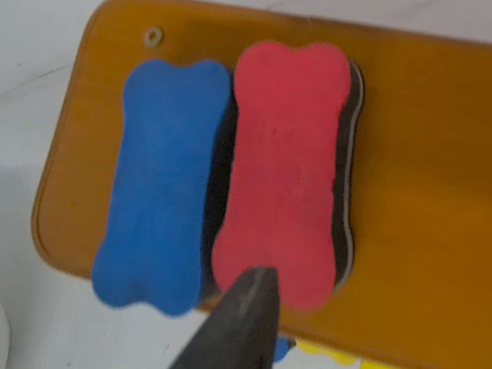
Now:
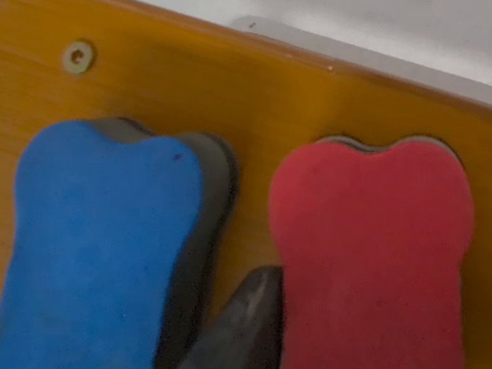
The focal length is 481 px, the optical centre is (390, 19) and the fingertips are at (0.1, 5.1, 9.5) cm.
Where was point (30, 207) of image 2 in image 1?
[132, 110]
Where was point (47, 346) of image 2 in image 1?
[145, 187]
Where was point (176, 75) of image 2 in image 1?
[215, 40]
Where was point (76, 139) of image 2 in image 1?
[158, 68]
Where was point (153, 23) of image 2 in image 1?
[197, 11]
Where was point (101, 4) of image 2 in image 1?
[165, 3]
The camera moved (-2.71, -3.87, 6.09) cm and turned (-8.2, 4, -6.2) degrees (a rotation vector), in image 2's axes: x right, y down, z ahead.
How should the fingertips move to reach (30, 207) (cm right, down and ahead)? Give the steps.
Match in image 1: (132, 110)
Lens distortion: small
Without the rotation = (132, 110) rotated by (8.2, -4, 6.2) degrees = (86, 12)
Disparity in y = 12 − 207 = -195 px
Pixels from centre = 12 − 19 = -7 px
Depth = (focal length × move down − pixels from centre × move ahead) / disparity = (481 × (-3.87) − (-7) × 6.09) / (-195) = (-1861.47 − (-42.63)) / (-195) = -1818.84 / (-195) = 9.3 cm
Right of the camera ≈ -7.0 cm
Down from the camera ≈ 3.4 cm
From the fingertips = (right, down, depth) − fingertips = (-7.0, 3.4, 9.3) − (0.1, 5.1, 9.5) = (-7.1, -1.7, -0.2) cm
Between the fingers? no
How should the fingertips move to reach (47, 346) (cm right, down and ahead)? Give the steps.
Match in image 1: (145, 187)
Lens distortion: small
Without the rotation = (145, 187) rotated by (8.2, -4, 6.2) degrees = (97, 89)
Disparity in y = 89 − 346 = -257 px
Pixels from centre = 89 − 19 = 70 px
Depth = (focal length × move down − pixels from centre × move ahead) / disparity = (481 × (-3.87) − 70 × 6.09) / (-257) = (-1861.47 − 426.3) / (-257) = -2287.77 / (-257) = 8.9 cm
Right of the camera ≈ -6.4 cm
Down from the camera ≈ 5.7 cm
From the fingertips = (right, down, depth) − fingertips = (-6.4, 5.7, 8.9) − (0.1, 5.1, 9.5) = (-6.5, 0.6, -0.6) cm
Between the fingers? no
